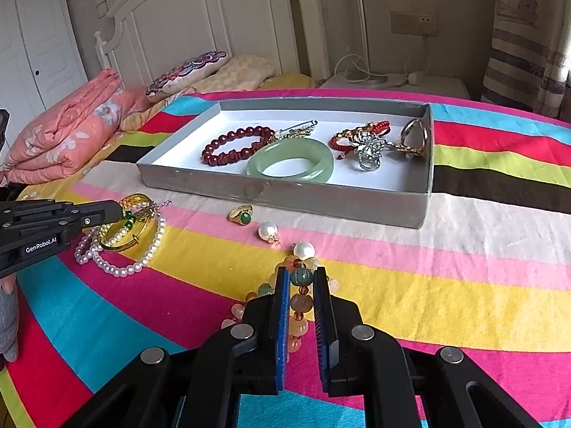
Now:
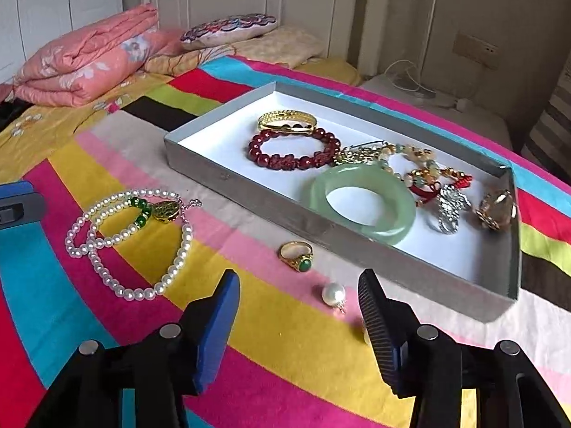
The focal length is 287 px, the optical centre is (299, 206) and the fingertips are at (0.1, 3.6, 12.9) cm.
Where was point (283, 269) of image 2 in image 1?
[231, 226]
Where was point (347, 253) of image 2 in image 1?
[281, 203]
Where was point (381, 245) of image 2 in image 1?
[307, 186]
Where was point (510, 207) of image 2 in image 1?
[421, 131]
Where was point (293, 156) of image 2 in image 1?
[235, 150]
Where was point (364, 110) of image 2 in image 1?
[295, 102]
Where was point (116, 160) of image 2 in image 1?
[105, 194]
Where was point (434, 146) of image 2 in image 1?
[356, 111]
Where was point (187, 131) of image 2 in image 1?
[154, 156]
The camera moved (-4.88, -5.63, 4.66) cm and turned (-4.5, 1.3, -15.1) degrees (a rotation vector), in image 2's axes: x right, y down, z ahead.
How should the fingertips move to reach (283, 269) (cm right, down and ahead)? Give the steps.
In image 1: (231, 226)
Lens distortion: small
With the camera's turn undone = (231, 226) rotated by (4.5, -1.3, 15.1) degrees = (224, 184)
Parallax in y = 184 - 269 = -85 px
Pixels from centre = 184 - 206 = -22 px
Depth = (focal length × move down - pixels from centre × move ahead) / parallax = (287 × (-5.63) - (-22) × 4.66) / (-85) = (-1615.81 - (-102.52)) / (-85) = -1513.29 / (-85) = 17.8 cm
Right of the camera = (x - centre x) × depth / focal length = (283 - 299) × 17.8 / 287 = -1.0 cm
Down from the camera = (y - centre y) × depth / focal length = (269 - 206) × 17.8 / 287 = 3.9 cm
From the fingertips = (right, down, depth) - fingertips = (-1.0, 3.9, 17.8) - (0.1, 3.6, 12.9) = (-1.1, 0.3, 4.9) cm
Between the fingers? no
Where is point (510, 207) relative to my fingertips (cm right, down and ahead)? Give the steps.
In image 1: (421, 131)
Lens distortion: too large to triangulate
Depth ≈ 18.4 cm
Right of the camera ≈ 16.9 cm
Down from the camera ≈ 0.0 cm
From the fingertips = (right, down, depth) - fingertips = (16.9, 0.0, 18.4) - (0.1, 3.6, 12.9) = (16.8, -3.6, 5.5) cm
Between the fingers? no
